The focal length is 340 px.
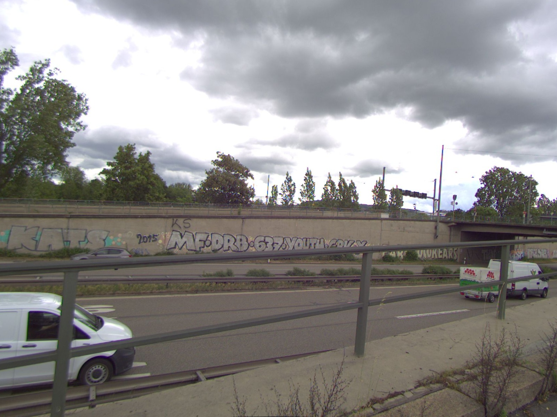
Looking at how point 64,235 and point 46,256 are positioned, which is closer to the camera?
point 46,256

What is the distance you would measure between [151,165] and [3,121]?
1499 cm

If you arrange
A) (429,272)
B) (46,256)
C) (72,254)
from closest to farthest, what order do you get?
(46,256) → (72,254) → (429,272)

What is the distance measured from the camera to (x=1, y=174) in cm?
3949

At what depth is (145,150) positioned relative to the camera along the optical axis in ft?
136

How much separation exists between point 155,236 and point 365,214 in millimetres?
35435

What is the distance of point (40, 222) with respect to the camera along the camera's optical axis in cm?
2767

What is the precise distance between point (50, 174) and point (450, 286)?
148 ft

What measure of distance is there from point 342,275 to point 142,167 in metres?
28.3

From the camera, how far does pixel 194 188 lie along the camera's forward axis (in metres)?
47.4

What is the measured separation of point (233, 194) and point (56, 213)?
870 inches

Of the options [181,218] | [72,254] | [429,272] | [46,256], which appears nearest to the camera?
[46,256]

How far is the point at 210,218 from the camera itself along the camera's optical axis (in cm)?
3506

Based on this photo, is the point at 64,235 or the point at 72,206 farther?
the point at 72,206

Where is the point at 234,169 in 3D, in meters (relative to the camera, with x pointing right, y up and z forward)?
(-6.01, 5.12, 47.07)

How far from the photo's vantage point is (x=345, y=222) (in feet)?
149

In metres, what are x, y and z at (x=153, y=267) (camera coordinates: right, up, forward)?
(-9.33, -4.22, 25.53)

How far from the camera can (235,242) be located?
36649 mm

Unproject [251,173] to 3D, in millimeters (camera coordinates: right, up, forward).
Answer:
(-3847, 4721, 48639)

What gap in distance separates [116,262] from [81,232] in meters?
5.88

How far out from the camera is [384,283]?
85.6 ft

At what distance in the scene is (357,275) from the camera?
25.8 metres

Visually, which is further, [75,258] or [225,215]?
[225,215]
